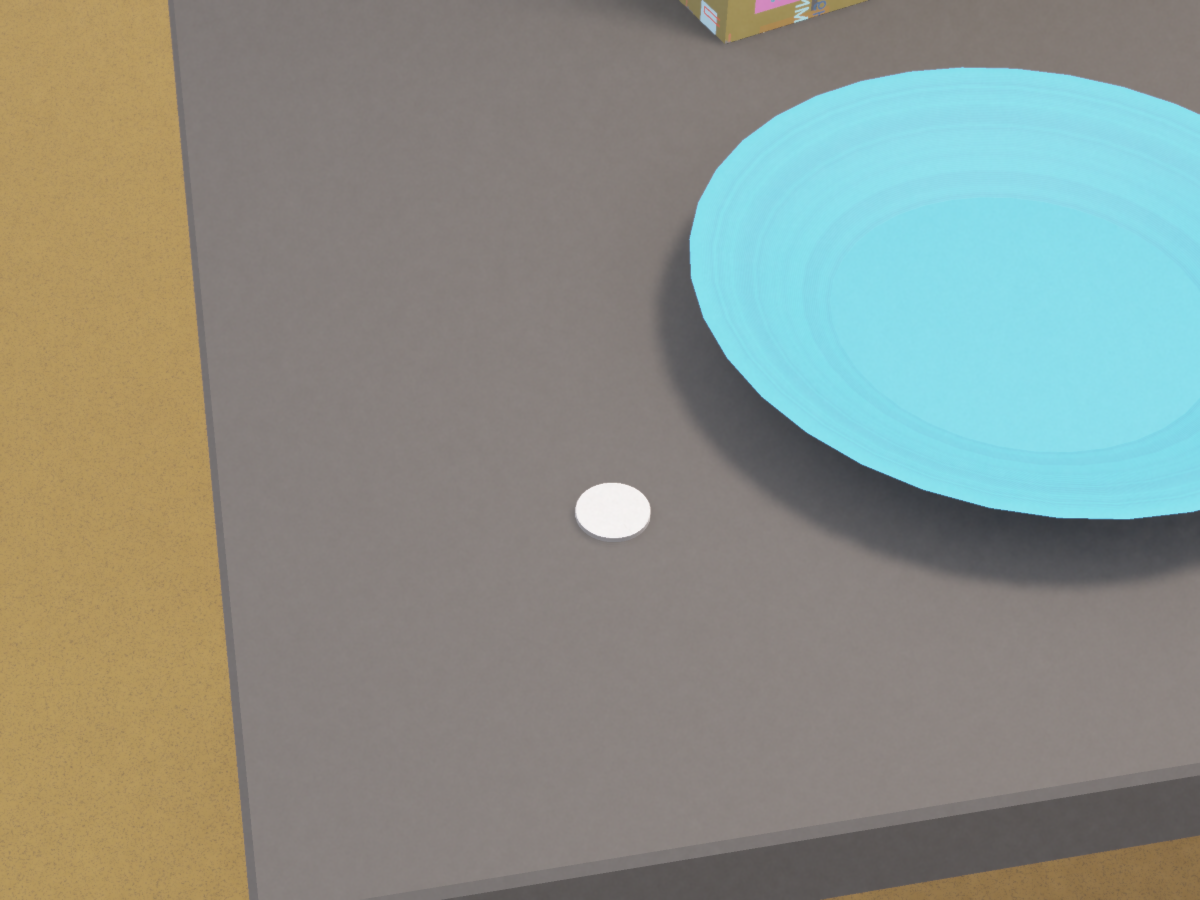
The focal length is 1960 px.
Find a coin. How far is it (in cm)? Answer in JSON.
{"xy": [613, 512], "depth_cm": 49.1}
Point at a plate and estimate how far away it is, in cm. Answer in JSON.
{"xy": [973, 285], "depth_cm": 55.3}
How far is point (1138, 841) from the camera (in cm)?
45.9
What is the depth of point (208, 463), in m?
1.658
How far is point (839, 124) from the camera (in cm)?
58.1
